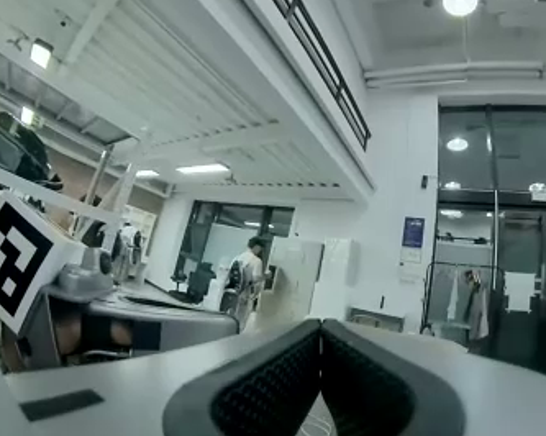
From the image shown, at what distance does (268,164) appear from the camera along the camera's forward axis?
12.653ft

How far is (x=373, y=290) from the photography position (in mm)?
3194

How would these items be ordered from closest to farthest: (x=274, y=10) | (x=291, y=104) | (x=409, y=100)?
(x=274, y=10) < (x=291, y=104) < (x=409, y=100)

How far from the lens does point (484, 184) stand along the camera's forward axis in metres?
2.871

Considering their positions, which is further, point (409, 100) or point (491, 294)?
point (409, 100)

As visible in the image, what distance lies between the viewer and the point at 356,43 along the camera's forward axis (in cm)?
346.8

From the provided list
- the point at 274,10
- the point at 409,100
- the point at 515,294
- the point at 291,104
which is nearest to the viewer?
the point at 274,10

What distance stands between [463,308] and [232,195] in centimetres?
468.5

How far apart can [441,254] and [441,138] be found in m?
2.036

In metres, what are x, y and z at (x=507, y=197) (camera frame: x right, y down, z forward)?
(3.309, -0.260, 2.566)

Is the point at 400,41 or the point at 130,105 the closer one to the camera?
the point at 130,105

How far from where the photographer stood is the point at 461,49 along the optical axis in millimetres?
3218

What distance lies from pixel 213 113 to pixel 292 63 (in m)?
1.328

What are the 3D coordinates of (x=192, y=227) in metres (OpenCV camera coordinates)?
(-2.021, 0.232, 6.281)

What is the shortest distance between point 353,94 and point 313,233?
2404 mm

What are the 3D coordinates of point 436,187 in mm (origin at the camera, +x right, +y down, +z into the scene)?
(2357, -430, 3074)

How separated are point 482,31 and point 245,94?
4304 millimetres

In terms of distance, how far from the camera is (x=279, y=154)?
3.448 m

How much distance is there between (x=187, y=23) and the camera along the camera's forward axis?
4.535 feet

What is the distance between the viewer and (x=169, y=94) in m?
2.619

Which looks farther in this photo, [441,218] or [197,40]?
[441,218]

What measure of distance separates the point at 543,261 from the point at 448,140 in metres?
2.439

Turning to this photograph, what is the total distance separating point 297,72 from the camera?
1.892 m
